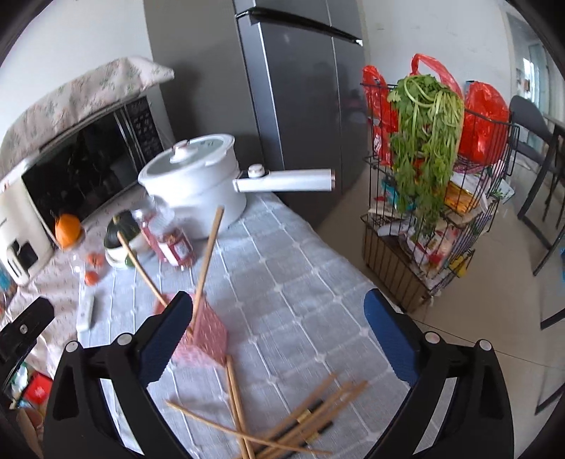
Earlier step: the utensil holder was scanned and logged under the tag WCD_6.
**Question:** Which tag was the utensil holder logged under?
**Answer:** WCD_6

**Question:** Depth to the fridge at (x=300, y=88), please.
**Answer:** 20.6 inches.

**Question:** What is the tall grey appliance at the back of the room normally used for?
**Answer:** Keeping food cold

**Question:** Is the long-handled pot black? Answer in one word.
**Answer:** No

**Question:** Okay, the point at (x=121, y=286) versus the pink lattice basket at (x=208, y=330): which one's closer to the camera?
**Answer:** The pink lattice basket at (x=208, y=330).

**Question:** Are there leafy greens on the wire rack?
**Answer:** Yes, a bunch of leafy greens hangs over the side of the rack.

